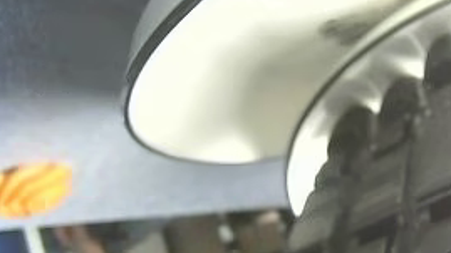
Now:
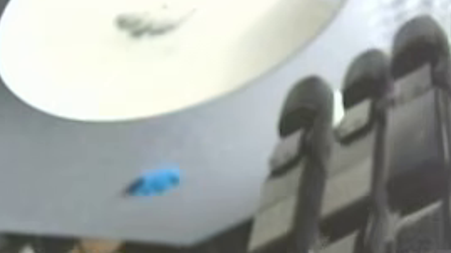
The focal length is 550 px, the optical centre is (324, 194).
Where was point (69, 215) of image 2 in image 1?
[239, 197]
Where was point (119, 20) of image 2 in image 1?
[320, 27]
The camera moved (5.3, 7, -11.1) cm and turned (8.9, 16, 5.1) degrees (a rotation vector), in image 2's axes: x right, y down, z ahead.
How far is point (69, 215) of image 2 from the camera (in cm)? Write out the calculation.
Match in image 1: (239, 197)
Lens distortion: small
Without the rotation = (239, 197) rotated by (-8.9, -16, -5.1) degrees = (72, 304)
Disparity in y = 304 - 215 = 89 px
Pixels from centre = 304 - 194 = 110 px
Depth = (focal length * move down - pixels from centre * move ahead) / disparity = (550 * 7 - 110 * (-11.1)) / 89 = (3850 - (-1221)) / 89 = 5071 / 89 = 57.0 cm
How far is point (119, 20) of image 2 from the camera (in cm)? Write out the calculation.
Match in image 1: (320, 27)
Lens distortion: small
Without the rotation = (320, 27) rotated by (-8.9, -16, -5.1) degrees = (153, 120)
Disparity in y = 120 - 20 = 100 px
Pixels from centre = 120 - 194 = -74 px
Depth = (focal length * move down - pixels from centre * move ahead) / disparity = (550 * 7 - (-74) * (-11.1)) / 100 = (3850 - 821.4) / 100 = 3028.6 / 100 = 30.3 cm
